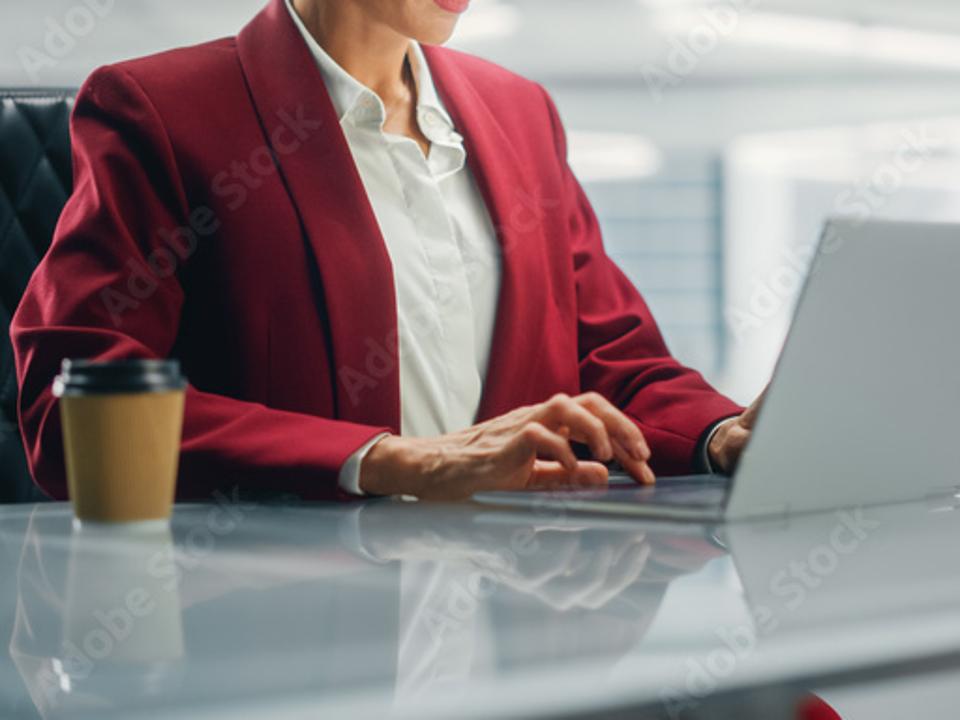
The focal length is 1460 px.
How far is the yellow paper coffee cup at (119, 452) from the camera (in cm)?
98.9
